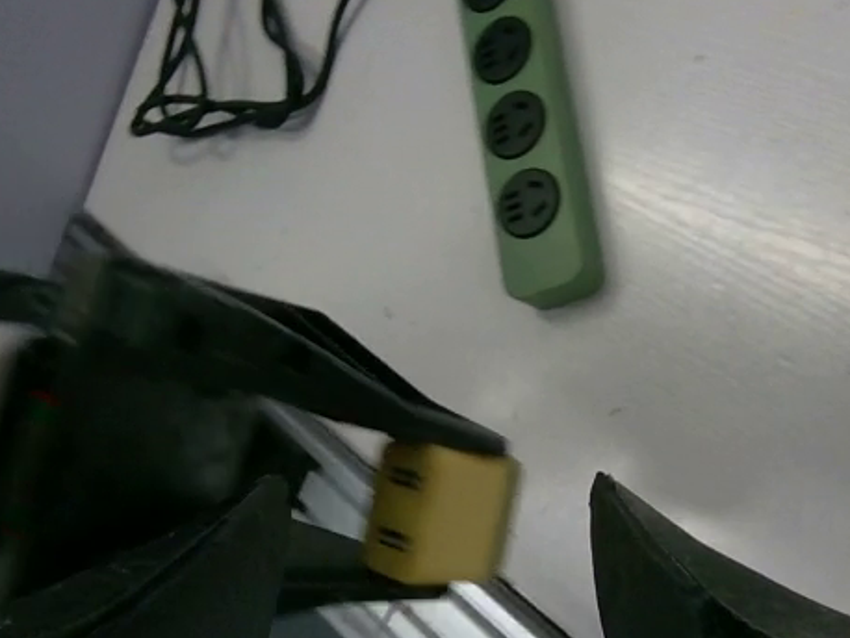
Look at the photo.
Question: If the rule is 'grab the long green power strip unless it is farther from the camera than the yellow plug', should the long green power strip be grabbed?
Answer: no

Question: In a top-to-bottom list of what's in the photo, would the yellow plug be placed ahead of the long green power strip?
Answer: no

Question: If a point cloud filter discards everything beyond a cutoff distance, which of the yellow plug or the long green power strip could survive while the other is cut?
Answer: the yellow plug

